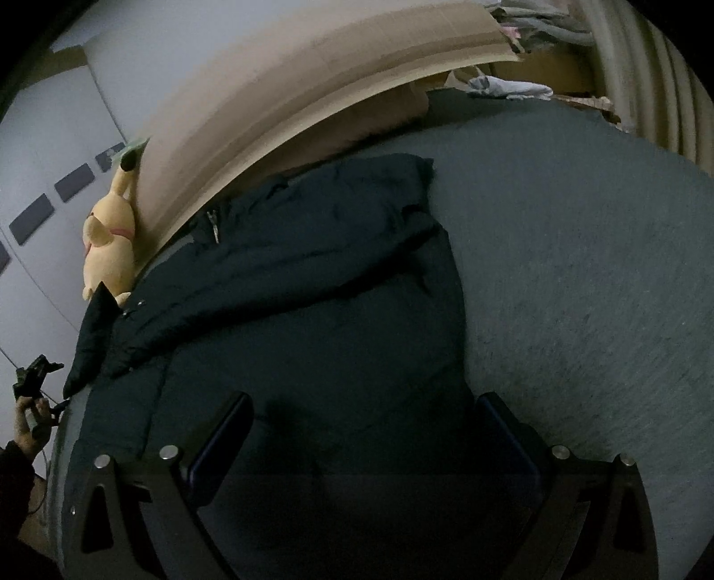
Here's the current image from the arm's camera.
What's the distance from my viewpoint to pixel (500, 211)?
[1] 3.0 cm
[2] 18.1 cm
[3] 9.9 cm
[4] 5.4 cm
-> [2]
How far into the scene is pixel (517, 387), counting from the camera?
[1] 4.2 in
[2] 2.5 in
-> [1]
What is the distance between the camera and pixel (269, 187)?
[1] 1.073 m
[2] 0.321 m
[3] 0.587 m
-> [2]
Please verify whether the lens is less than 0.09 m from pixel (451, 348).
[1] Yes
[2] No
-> [2]
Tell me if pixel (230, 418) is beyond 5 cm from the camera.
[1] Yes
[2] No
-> [1]
